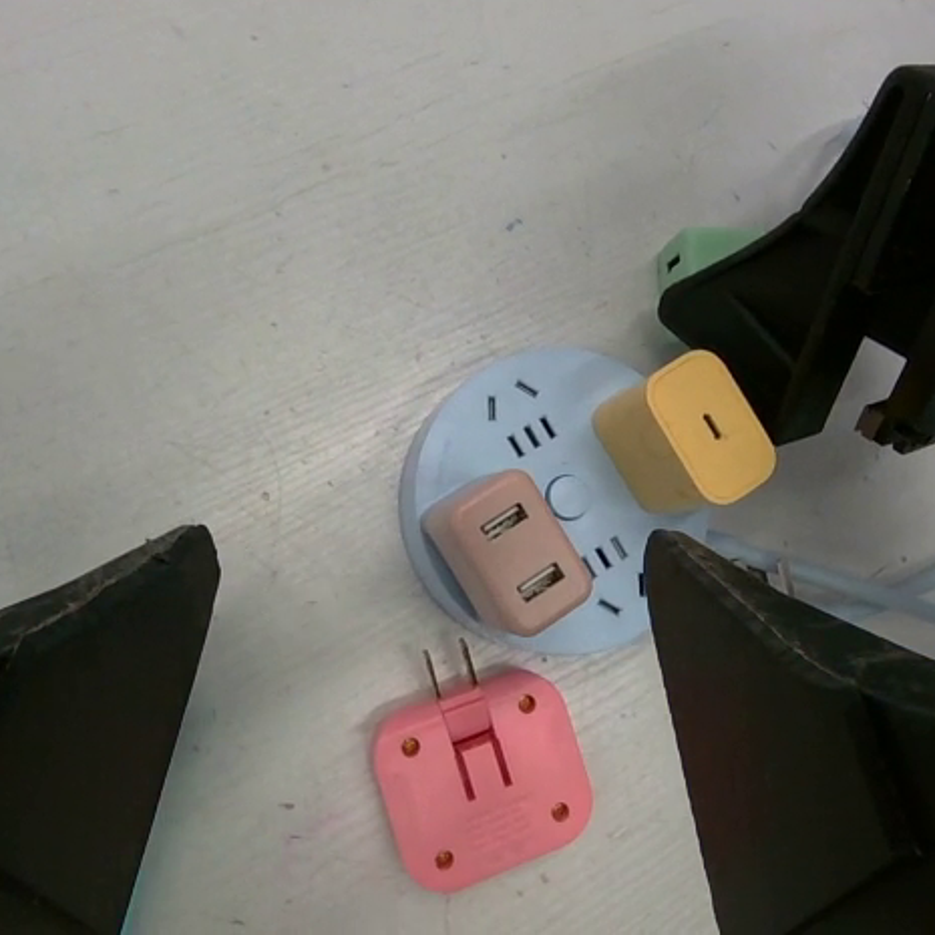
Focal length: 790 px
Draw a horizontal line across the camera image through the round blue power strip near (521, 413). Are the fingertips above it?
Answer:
No
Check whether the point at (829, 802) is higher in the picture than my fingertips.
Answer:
No
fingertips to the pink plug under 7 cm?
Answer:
No
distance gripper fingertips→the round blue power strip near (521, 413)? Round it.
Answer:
roughly 11 cm
